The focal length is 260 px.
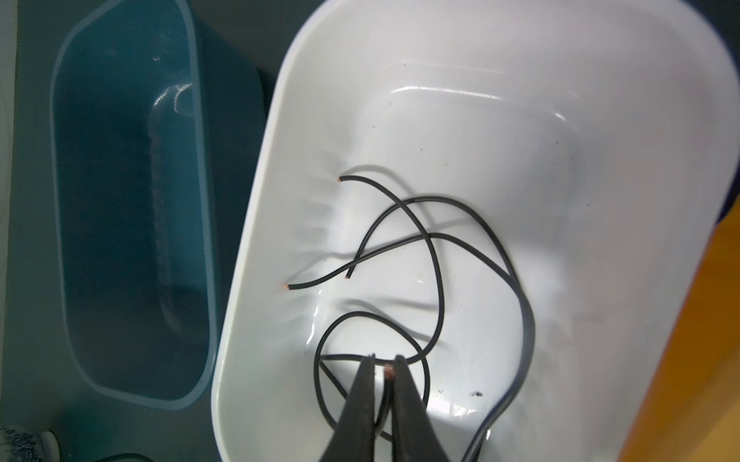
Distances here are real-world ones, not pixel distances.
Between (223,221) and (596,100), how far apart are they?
193mm

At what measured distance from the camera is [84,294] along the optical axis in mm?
204

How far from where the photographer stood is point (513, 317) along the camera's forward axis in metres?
0.144

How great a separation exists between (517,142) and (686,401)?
0.367ft

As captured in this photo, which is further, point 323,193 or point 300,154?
point 323,193

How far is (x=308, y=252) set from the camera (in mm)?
171

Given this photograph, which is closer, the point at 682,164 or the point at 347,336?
the point at 682,164

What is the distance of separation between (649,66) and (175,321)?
34.6 centimetres

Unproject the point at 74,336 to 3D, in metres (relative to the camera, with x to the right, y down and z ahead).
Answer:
(-0.232, 0.080, 0.195)

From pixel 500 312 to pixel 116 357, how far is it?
0.281 metres

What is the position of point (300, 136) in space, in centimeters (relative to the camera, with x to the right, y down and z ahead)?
(-4.3, -4.3, 13.8)

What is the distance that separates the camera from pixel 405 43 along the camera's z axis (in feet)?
0.422

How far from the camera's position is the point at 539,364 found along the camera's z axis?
13.3 centimetres

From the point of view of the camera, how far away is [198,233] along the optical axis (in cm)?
23.2

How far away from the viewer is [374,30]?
0.401ft

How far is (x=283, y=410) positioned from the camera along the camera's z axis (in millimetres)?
162
